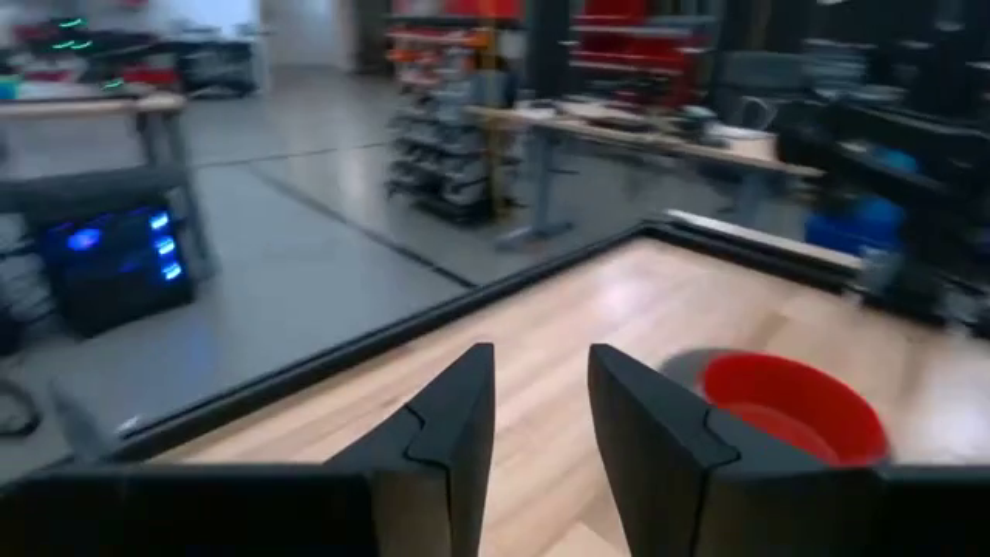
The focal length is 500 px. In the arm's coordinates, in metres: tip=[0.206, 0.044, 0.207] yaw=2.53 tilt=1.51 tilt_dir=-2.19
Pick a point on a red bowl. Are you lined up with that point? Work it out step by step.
Red bowl: pixel (798, 404)
Going straight down, the gripper lands: below the picture
Offset right in the picture: about 0.235 m
Offset up in the picture: about 0.220 m
Picture right, in the arm's axes = (cos(yaw), sin(yaw)) = (cos(2.53), sin(2.53)) = (-0.819, 0.574)
Picture up, in the arm's axes = (-sin(yaw), cos(yaw)) = (-0.574, -0.819)
Move = offset right * picture right + offset up * picture up = 0.235 * (-0.819, 0.574) + 0.220 * (-0.574, -0.819) = (-0.319, -0.045) m
New position = tip + move = (0.206, 0.044) + (-0.319, -0.045) = (-0.113, -0.001) m
Length of the move = sqrt((-0.319)^2 + (-0.045)^2) = 0.322 m
Lined up (within 0.02 m)? 0.322 >= 0.02, so no
